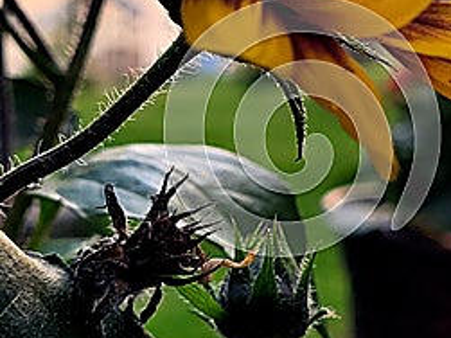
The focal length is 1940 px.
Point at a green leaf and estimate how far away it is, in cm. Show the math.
Location: (202, 187)
Opposite edges: (51, 177), (293, 196)
Span in pixels = sqrt((293 - 51)^2 + (196 - 177)^2) = 243 px
Physical span: about 6.5 cm
Depth = focal length * physical span / span in pixels = 1940 * 6.5 / 243 = 51.9 cm
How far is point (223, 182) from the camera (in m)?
0.518
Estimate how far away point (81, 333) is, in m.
0.398
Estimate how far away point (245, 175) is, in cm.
51.8
